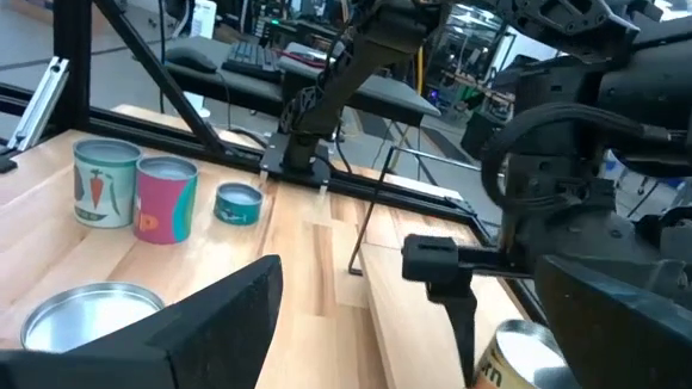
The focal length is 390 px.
lateral correction for the grey-topped can near x=107, y=158: left
remaining stroke from the gripper tips to the grey-topped can near x=107, y=158 (inches): 12.2
